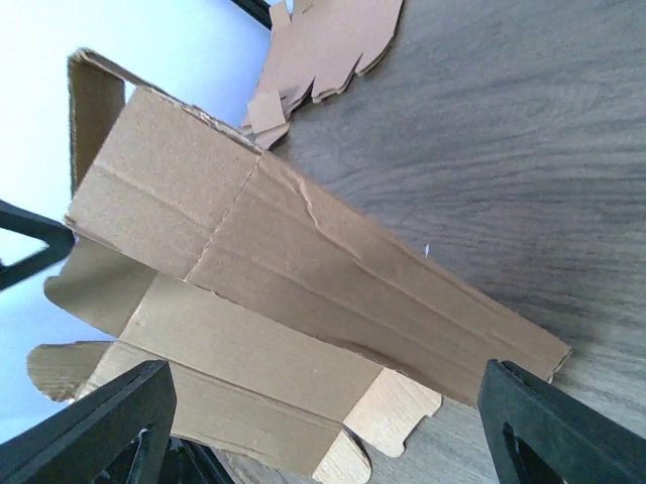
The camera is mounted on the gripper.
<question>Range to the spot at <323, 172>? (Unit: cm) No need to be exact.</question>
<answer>approx. 46 cm</answer>
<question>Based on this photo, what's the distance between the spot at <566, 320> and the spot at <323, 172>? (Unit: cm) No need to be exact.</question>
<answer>approx. 31 cm</answer>
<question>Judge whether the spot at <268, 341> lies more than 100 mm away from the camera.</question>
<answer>yes</answer>
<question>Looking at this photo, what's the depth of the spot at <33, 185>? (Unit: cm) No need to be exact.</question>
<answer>approx. 61 cm</answer>
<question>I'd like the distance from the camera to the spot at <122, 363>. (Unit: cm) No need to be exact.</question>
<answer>approx. 22 cm</answer>
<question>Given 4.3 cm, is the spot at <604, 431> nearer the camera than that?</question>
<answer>no</answer>
